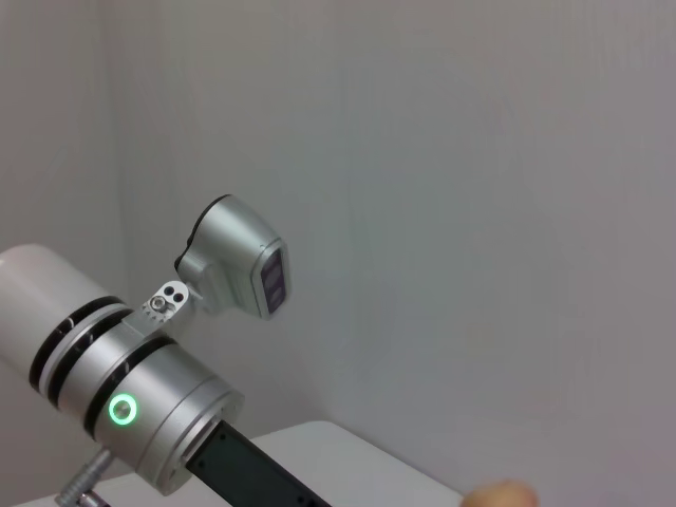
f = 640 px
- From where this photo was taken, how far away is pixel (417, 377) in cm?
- Around 69.2 centimeters.
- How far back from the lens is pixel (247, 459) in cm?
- Around 30.4 centimeters.
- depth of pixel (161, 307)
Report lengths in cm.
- Around 33.6 centimeters.
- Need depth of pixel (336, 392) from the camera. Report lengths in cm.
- Around 82.7 centimeters.
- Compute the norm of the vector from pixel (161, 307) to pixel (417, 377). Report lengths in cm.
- Around 41.0 centimeters.
